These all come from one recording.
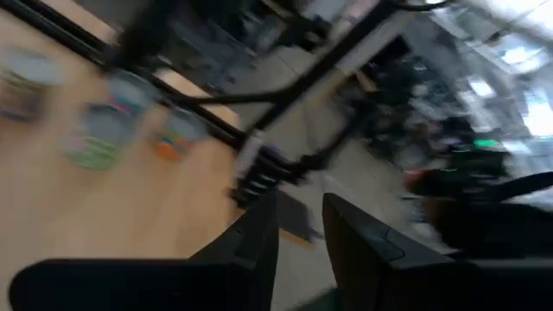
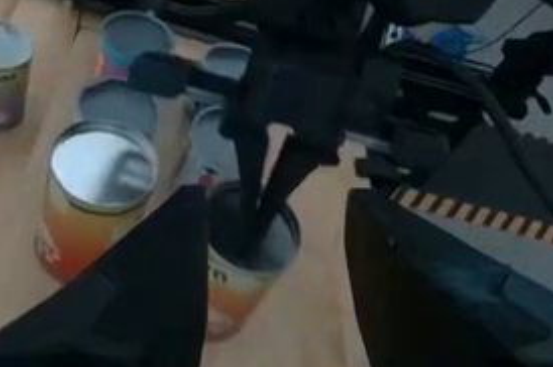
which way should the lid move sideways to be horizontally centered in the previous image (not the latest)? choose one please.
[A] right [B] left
A
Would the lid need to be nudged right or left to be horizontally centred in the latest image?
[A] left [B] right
B
